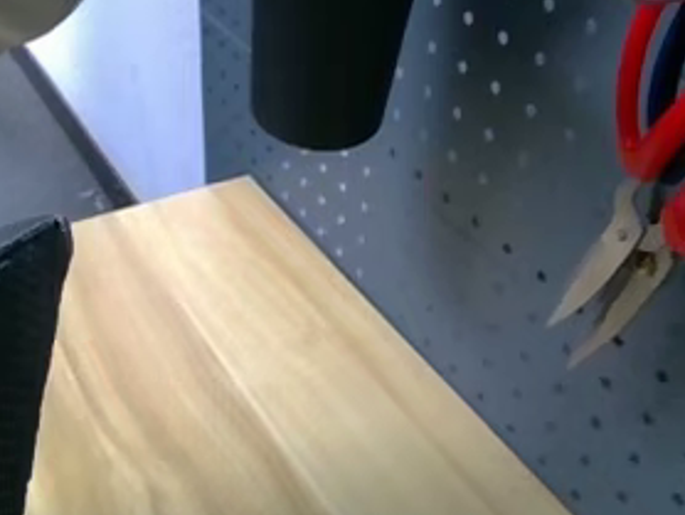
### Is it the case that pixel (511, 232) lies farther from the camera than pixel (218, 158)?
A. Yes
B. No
B.

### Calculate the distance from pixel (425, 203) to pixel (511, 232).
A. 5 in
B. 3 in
B.

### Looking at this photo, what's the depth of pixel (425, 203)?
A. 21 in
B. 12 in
A.

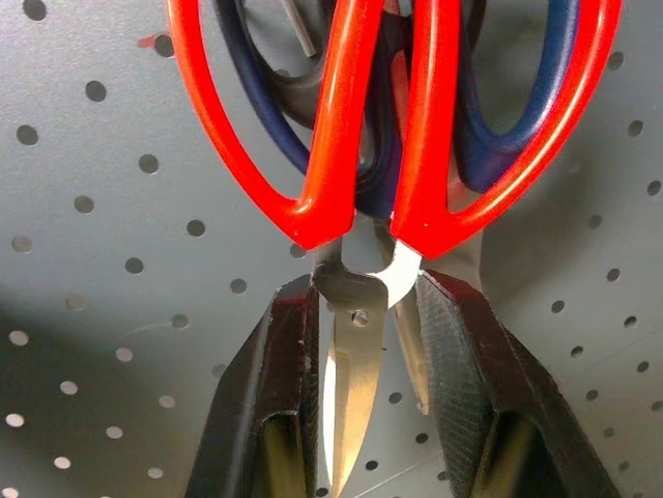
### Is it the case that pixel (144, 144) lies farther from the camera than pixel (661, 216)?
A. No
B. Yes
A.

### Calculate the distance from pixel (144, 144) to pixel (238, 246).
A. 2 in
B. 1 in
A.

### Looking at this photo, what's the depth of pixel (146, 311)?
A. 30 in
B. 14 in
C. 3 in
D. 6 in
D.

